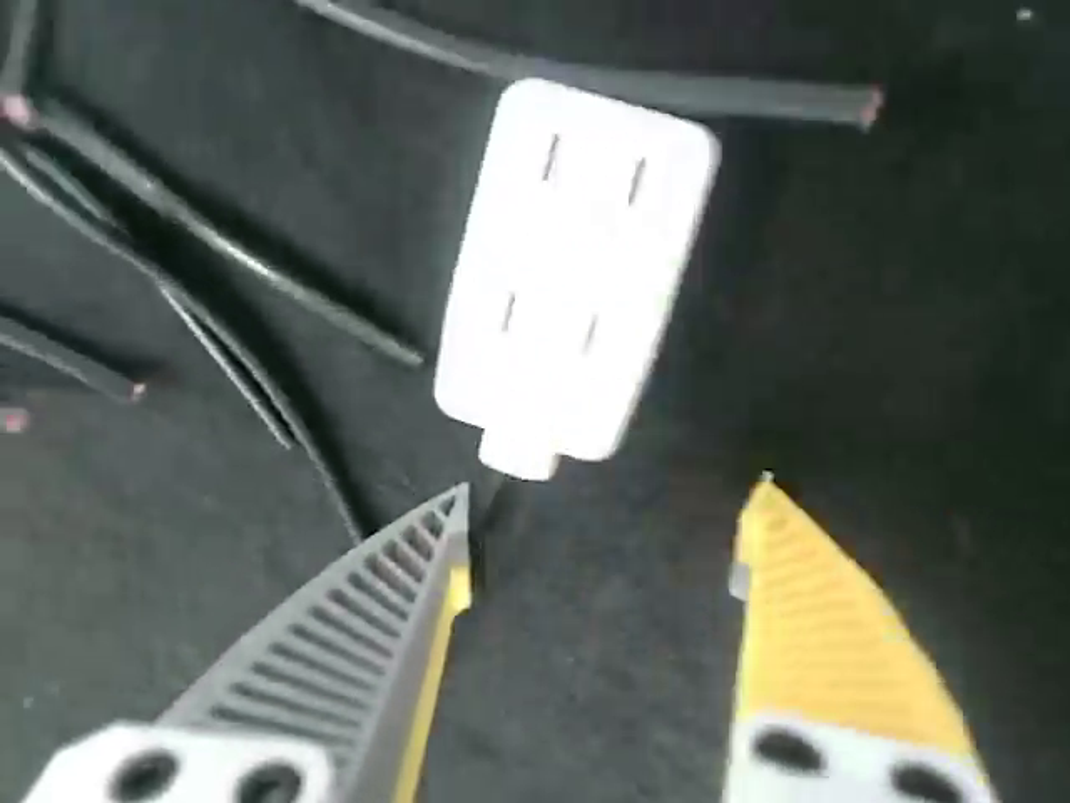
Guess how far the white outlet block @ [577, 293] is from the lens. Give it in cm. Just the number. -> 12.0
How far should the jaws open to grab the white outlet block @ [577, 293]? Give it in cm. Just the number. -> 3.5
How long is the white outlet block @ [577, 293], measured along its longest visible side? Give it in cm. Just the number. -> 6.1
